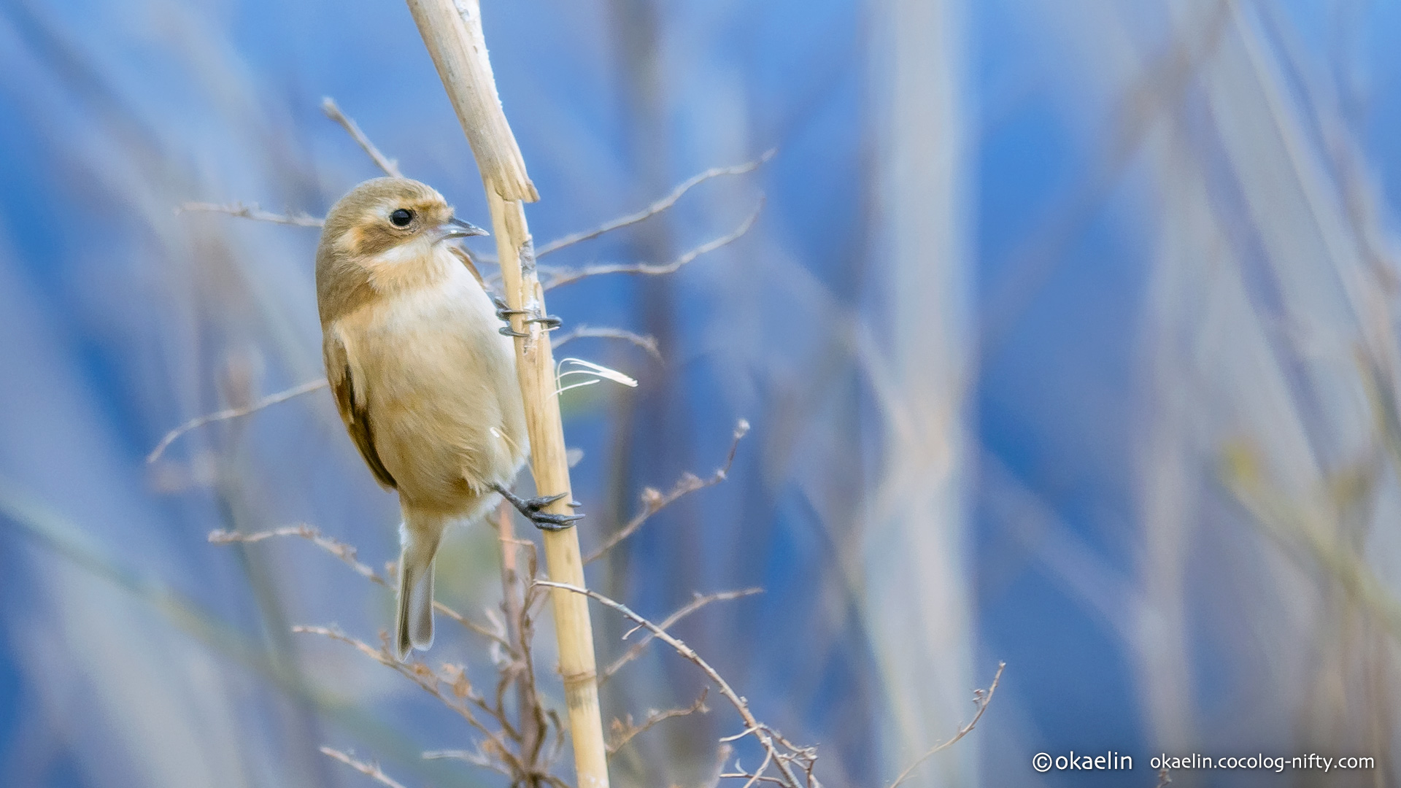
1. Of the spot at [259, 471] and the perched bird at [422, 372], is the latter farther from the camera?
nope
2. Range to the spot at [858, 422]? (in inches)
15 inches
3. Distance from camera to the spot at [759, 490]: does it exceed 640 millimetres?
nope
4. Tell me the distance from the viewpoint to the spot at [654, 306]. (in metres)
0.35 metres
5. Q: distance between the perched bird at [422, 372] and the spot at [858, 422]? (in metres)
0.16 metres
